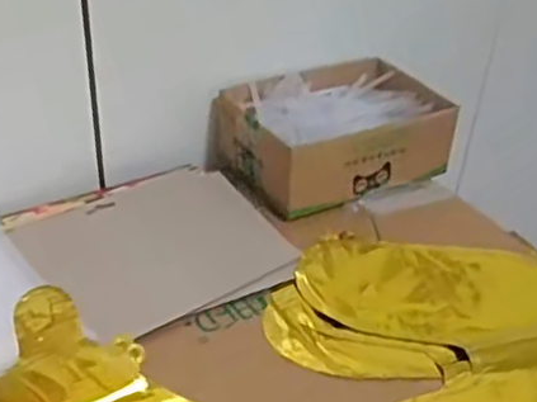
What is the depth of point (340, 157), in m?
0.707
